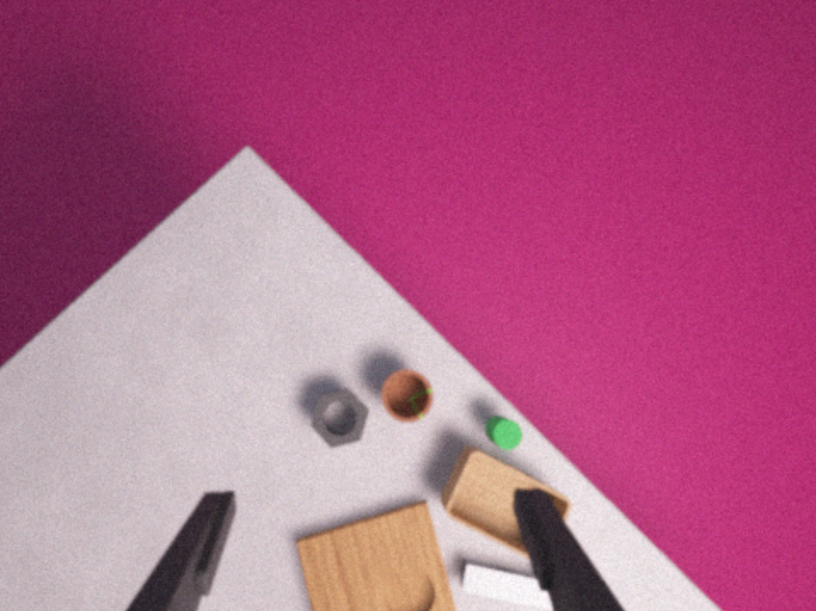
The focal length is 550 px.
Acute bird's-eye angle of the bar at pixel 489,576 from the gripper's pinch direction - 13°
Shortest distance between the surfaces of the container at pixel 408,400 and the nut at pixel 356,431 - 11mm
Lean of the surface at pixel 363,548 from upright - 90°
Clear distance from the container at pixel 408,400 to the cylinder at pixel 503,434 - 48mm
